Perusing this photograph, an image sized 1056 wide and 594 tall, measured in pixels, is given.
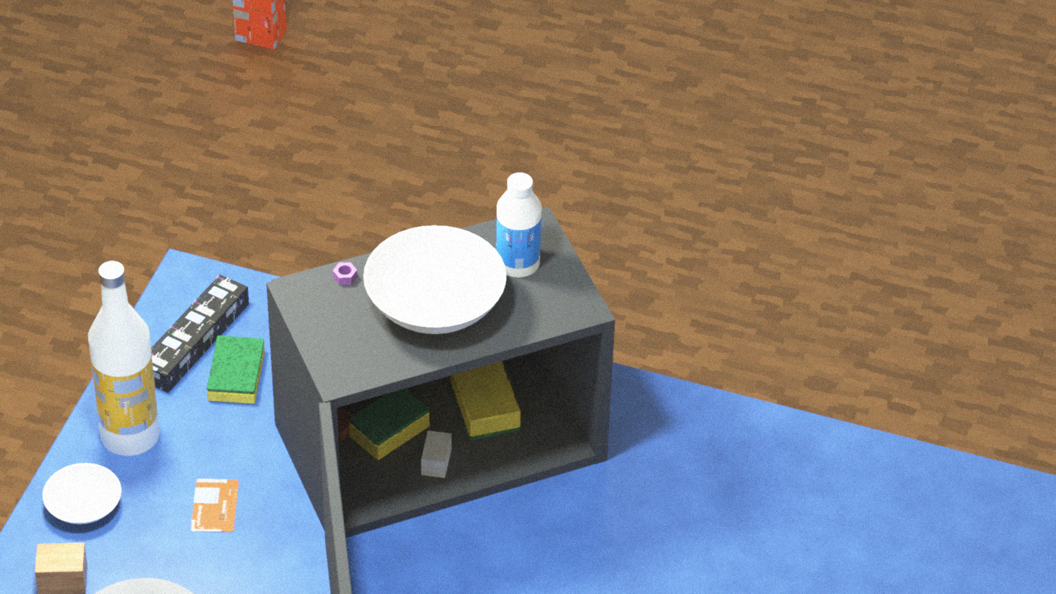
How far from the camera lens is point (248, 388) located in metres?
3.89

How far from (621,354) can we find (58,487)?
1621 millimetres

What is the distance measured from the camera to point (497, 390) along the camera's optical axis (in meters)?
3.86

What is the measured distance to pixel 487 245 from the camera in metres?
3.68

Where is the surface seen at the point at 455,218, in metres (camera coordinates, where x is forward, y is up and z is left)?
(5.441, 0.143, 0.132)

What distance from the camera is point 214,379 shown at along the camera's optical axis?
153.64 inches

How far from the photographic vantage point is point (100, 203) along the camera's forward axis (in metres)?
5.45

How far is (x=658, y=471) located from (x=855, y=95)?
2.00 m

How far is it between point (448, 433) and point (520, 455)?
0.10 meters

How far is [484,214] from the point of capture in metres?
5.45

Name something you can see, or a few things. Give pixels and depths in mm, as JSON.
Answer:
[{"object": "nut", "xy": [342, 270], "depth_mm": 3706}, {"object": "bowl", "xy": [81, 493], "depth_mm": 3791}]

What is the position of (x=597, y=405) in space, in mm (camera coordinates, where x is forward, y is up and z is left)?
(3772, -137, -87)

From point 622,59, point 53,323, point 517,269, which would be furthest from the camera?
point 622,59

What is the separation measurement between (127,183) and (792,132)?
4.076ft

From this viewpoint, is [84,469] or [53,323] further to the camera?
[53,323]

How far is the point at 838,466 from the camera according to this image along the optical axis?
385.3cm

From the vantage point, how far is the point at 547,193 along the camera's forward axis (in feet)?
18.02

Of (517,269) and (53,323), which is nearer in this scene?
(517,269)
